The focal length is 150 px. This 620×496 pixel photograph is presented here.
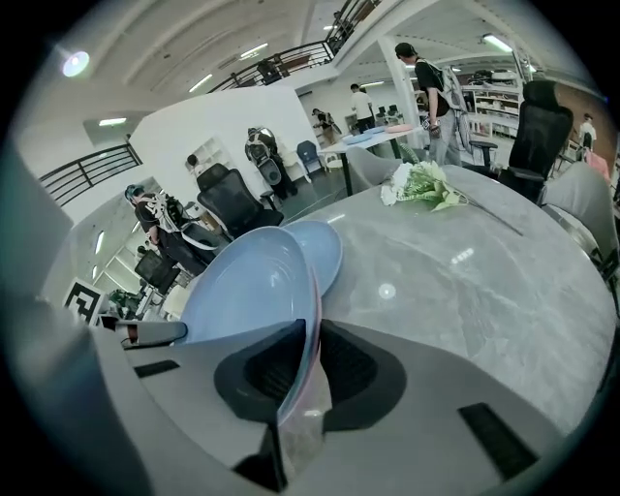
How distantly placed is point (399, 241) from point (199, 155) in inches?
149.99

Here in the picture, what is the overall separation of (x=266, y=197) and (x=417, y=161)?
1.313 meters

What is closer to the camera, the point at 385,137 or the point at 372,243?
the point at 372,243

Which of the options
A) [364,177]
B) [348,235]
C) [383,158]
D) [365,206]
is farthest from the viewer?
[383,158]

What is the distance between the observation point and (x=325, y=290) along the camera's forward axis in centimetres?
21.8

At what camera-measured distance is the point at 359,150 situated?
682 mm

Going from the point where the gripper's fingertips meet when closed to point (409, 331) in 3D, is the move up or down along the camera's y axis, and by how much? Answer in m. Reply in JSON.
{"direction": "down", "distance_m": 0.051}

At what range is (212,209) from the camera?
1284mm

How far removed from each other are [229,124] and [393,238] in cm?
364.4

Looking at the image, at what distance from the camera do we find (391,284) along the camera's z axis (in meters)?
0.201

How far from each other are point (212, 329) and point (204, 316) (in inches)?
1.15

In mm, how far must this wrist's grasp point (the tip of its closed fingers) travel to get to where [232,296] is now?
129

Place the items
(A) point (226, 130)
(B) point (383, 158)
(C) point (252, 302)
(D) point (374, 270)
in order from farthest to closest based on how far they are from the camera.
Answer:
(A) point (226, 130) > (B) point (383, 158) > (D) point (374, 270) > (C) point (252, 302)

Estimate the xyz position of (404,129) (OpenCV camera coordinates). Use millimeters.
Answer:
(689, -896, 800)

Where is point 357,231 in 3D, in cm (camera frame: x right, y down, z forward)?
(10.0, -3.9, 31.0)

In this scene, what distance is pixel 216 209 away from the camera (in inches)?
51.51

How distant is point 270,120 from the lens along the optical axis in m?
2.367

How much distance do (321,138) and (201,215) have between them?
13.105 ft

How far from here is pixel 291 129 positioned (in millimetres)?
2563

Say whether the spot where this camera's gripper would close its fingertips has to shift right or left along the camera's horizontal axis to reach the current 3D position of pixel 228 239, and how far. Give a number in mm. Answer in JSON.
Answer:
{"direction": "left", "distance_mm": 808}

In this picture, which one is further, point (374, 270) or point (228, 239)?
point (228, 239)

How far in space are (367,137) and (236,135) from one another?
112.61 inches

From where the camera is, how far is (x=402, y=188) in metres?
0.285

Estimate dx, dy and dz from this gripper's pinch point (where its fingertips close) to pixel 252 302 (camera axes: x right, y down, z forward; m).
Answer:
(-0.067, 0.013, 0.059)

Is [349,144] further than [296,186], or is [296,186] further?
[296,186]

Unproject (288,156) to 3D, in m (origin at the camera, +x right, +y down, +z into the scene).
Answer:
(-0.501, -1.920, 2.713)

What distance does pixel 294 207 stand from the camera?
94.01 inches
